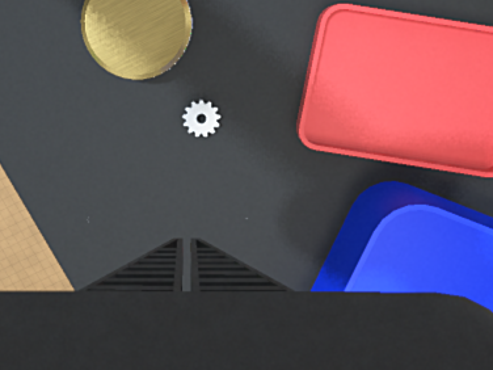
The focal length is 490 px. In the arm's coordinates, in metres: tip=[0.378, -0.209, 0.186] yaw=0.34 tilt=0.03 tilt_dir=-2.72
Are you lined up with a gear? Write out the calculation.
Gear: pixel (205, 123)
Spot straight below the gripper: (195, 108)
Error right in the image ≈ 0.008 m
Error up in the image ≈ -0.013 m
Image right, in the arm's axes = (cos(yaw), sin(yaw)) = (cos(0.34), sin(0.34)) = (0.943, 0.333)
Image up, in the arm's axes = (-sin(yaw), cos(yaw)) = (-0.333, 0.943)
Move = error right · image right + error up · image up = 0.008 · (0.943, 0.333) + (-0.013) · (-0.333, 0.943) = (0.012, -0.010) m
Target = tip + move = (0.378, -0.209) + (0.012, -0.010) = (0.390, -0.219) m
Length of the move = √(0.012² + (-0.010)²) = 0.016 m
Lined up (within 0.02 m)? 0.016 < 0.02, so yes
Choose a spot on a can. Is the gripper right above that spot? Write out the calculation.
Can: pixel (135, 22)
Spot straight below the gripper: (195, 108)
Error right in the image ≈ -0.046 m
Error up in the image ≈ 0.069 m
Image right, in the arm's axes = (cos(yaw), sin(yaw)) = (cos(0.34), sin(0.34)) = (0.943, 0.333)
Image up, in the arm's axes = (-sin(yaw), cos(yaw)) = (-0.333, 0.943)
Move = error right · image right + error up · image up = -0.046 · (0.943, 0.333) + 0.069 · (-0.333, 0.943) = (-0.066, 0.050) m
Target = tip + move = (0.378, -0.209) + (-0.066, 0.050) = (0.312, -0.159) m
Length of the move = √((-0.066)² + 0.050²) = 0.083 m
Lined up (within 0.02 m)? 0.083 ≥ 0.02, so no
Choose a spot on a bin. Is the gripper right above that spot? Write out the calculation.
Bin: pixel (470, 268)
Spot straight below the gripper: (195, 108)
Error right in the image ≈ 0.243 m
Error up in the image ≈ -0.144 m
Image right, in the arm's axes = (cos(yaw), sin(yaw)) = (cos(0.34), sin(0.34)) = (0.943, 0.333)
Image up, in the arm's axes = (-sin(yaw), cos(yaw)) = (-0.333, 0.943)
Move = error right · image right + error up · image up = 0.243 · (0.943, 0.333) + (-0.144) · (-0.333, 0.943) = (0.277, -0.055) m
Target = tip + move = (0.378, -0.209) + (0.277, -0.055) = (0.655, -0.264) m
Length of the move = √(0.277² + (-0.055)²) = 0.282 m
Lined up (within 0.02 m)? 0.282 ≥ 0.02, so no
